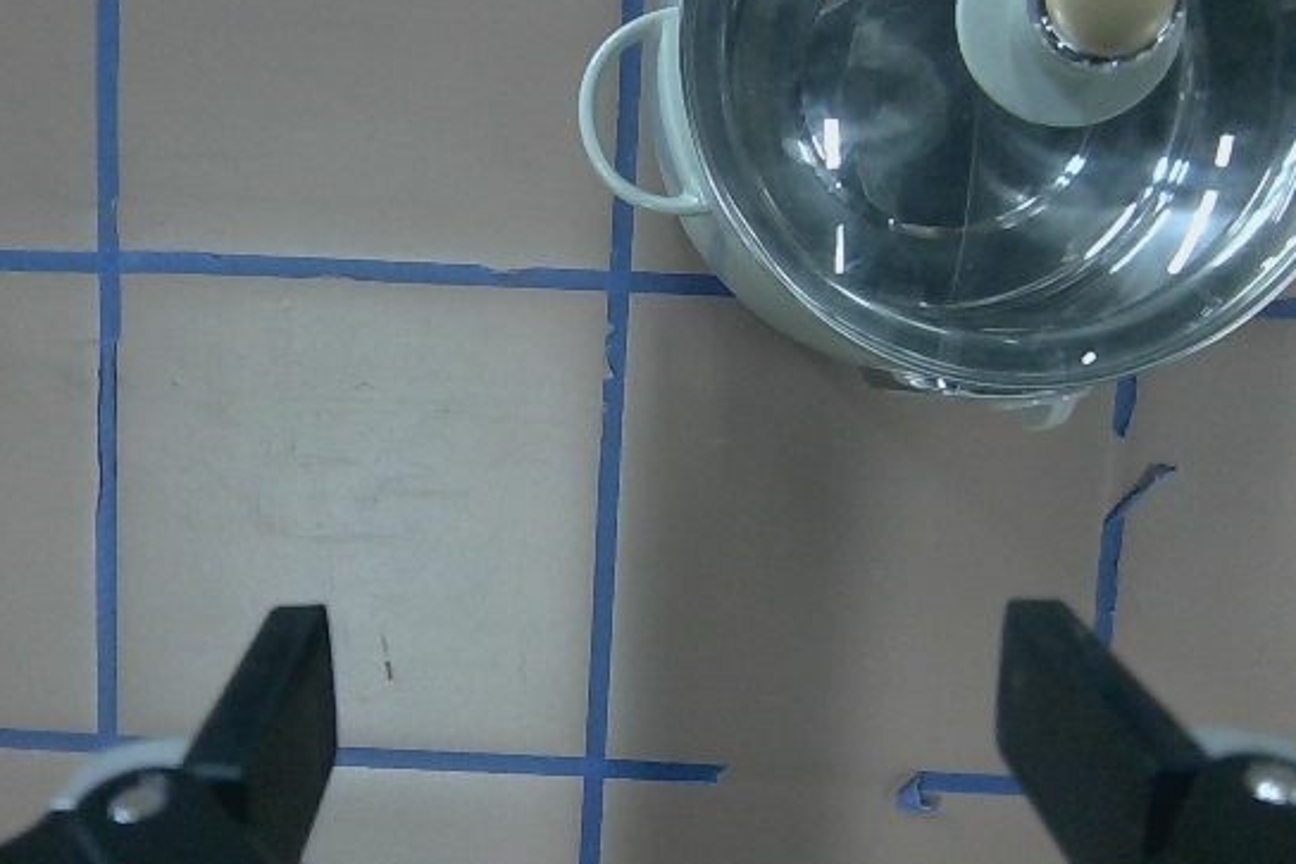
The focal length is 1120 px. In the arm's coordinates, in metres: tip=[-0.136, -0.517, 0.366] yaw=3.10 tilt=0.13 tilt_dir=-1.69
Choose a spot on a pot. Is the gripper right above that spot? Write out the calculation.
Pot: at (927, 189)
Where the gripper would land: (619, 388)
Offset right in the image ≈ 0.128 m
Offset up in the image ≈ 0.087 m
Image right, in the arm's axes = (cos(yaw), sin(yaw)) = (cos(3.10), sin(3.10)) = (-0.999, 0.042)
Image up, in the arm's axes = (-sin(yaw), cos(yaw)) = (-0.042, -0.999)
Move = offset right · image right + offset up · image up = 0.128 · (-0.999, 0.042) + 0.087 · (-0.042, -0.999) = (-0.132, -0.082) m
Target = tip + move = (-0.136, -0.517) + (-0.132, -0.082) = (-0.268, -0.599) m
Length of the move = √((-0.132)² + (-0.082)²) = 0.155 m
Lined up (within 0.02 m)? 0.155 ≥ 0.02, so no
